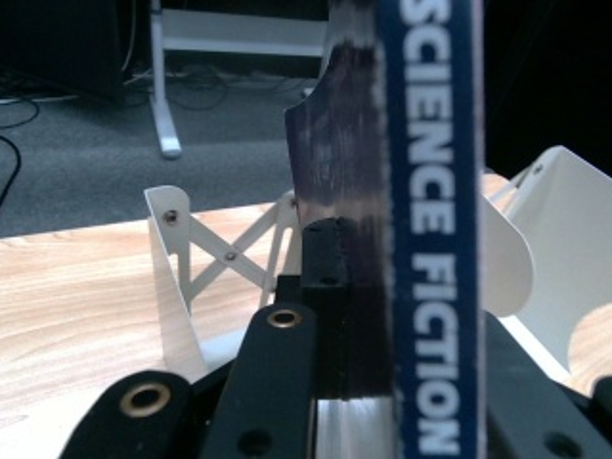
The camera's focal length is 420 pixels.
How far back from the lens is pixel 25,159?
approximately 1.37 meters
Is it the case that pixel 251,43 is closer to the camera than pixel 115,339?
no
which one is more distant pixel 94,163 or pixel 289,81
pixel 289,81
In this image, which is closer: pixel 100,213 or pixel 568,339?
pixel 568,339
Pixel 568,339 is how far from pixel 115,339?
approximately 0.40 meters
